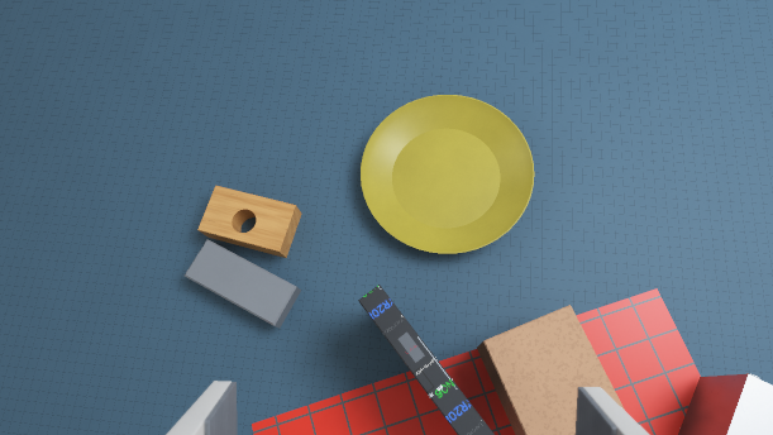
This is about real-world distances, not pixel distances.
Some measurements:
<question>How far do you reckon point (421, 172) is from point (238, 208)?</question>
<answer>6.2 inches</answer>
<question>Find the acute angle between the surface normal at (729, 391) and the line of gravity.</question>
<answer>90 deg</answer>
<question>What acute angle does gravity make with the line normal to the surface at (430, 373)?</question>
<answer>0 deg</answer>
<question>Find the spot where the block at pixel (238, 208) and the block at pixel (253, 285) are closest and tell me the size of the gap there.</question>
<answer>0.2 inches</answer>
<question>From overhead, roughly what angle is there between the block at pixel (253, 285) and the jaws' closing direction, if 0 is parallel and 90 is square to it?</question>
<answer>27 deg</answer>
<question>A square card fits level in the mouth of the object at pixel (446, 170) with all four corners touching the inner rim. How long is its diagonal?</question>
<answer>5.6 inches</answer>
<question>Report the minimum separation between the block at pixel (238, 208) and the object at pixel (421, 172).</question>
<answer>2.2 inches</answer>
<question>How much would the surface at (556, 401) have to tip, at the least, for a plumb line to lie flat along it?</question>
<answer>90 deg</answer>
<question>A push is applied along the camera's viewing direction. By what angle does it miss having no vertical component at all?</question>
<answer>71 deg</answer>
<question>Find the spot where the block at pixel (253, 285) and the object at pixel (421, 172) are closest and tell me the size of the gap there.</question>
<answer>3.3 inches</answer>
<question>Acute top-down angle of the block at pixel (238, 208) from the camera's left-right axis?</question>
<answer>16 deg</answer>
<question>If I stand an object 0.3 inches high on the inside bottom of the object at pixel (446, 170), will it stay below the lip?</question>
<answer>yes</answer>
